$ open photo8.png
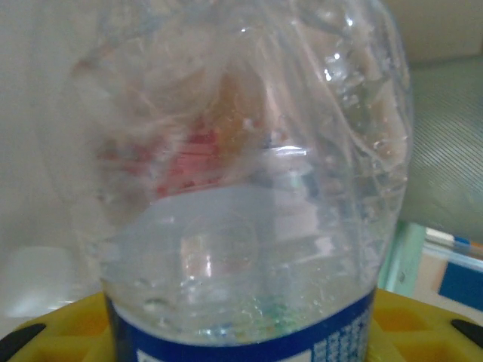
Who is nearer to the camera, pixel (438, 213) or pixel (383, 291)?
pixel (383, 291)
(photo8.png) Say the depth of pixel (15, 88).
13.7 centimetres
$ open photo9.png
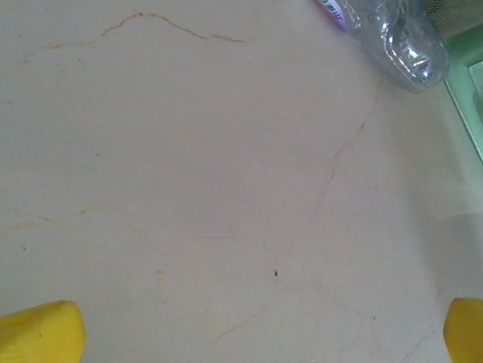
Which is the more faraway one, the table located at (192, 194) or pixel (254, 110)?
pixel (254, 110)
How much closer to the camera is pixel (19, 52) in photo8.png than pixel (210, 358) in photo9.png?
3.6 centimetres
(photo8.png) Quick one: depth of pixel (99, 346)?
5.9 centimetres
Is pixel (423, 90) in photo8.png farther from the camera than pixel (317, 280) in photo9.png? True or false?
true
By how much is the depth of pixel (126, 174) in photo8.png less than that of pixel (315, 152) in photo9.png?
11.7 centimetres
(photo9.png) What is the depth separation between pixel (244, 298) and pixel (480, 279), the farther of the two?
18.2 centimetres
